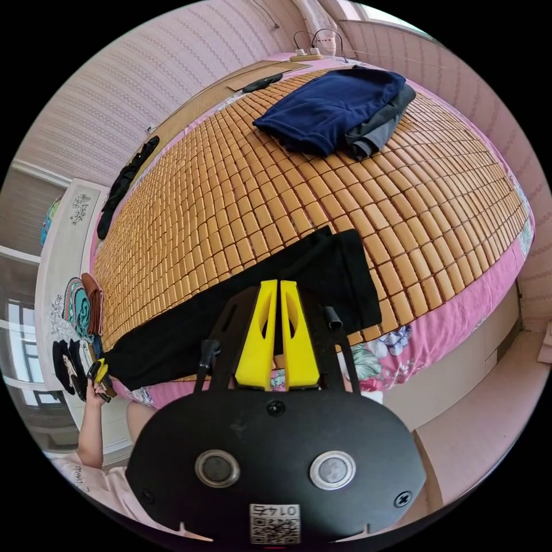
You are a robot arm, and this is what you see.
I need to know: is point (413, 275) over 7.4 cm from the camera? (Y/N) Y
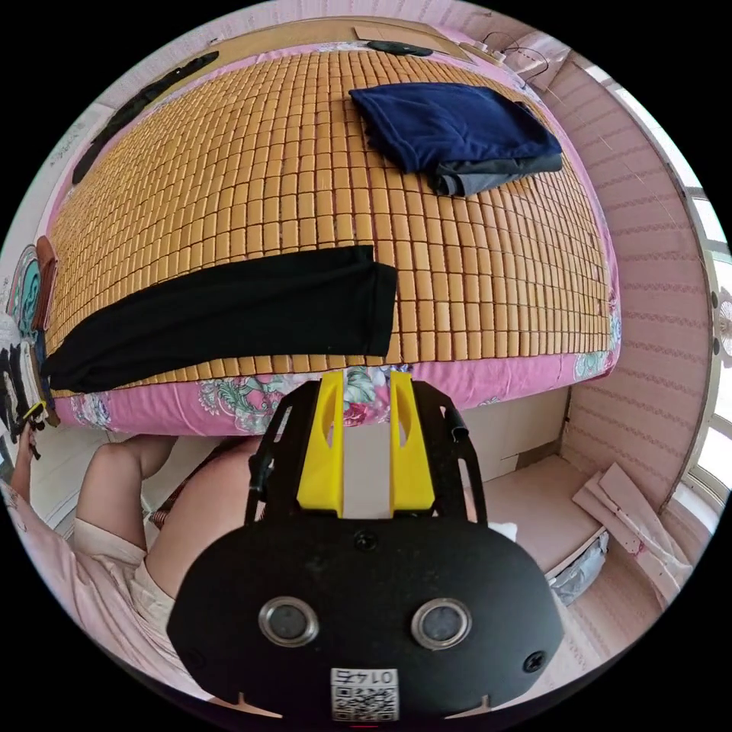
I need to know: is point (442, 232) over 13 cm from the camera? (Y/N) Y
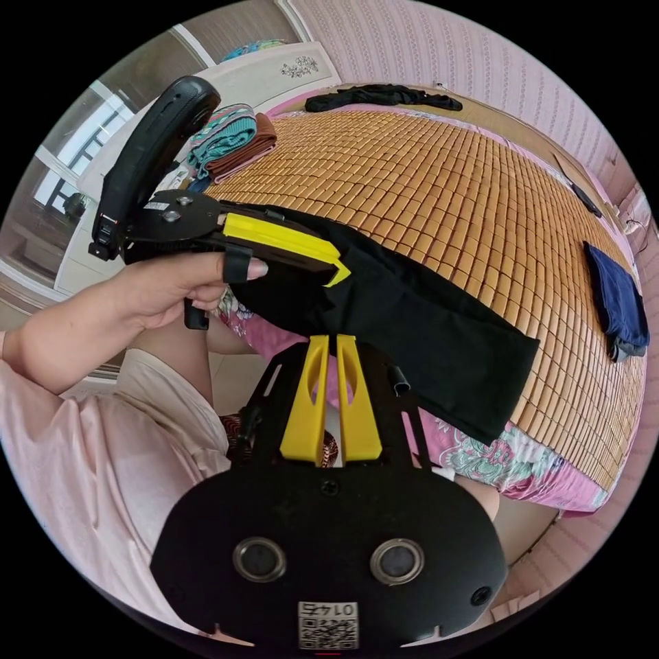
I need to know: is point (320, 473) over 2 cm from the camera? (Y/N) Y
